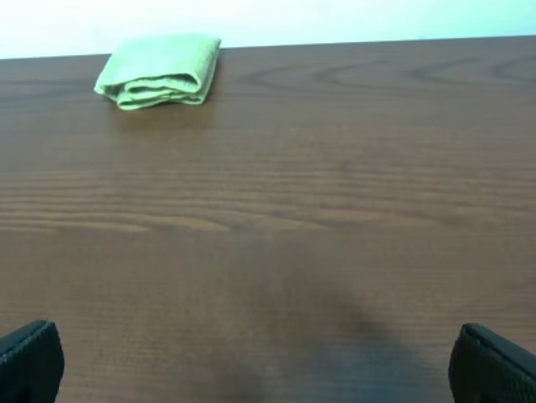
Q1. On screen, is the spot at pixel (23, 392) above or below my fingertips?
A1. In the photo, the spot at pixel (23, 392) is below the fingertips.

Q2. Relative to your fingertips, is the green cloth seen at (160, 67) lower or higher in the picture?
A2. The green cloth seen at (160, 67) is higher in the picture.

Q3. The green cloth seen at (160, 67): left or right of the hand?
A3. That's left.

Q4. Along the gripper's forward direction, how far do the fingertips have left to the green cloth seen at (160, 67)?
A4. Looks like 40.3cm.

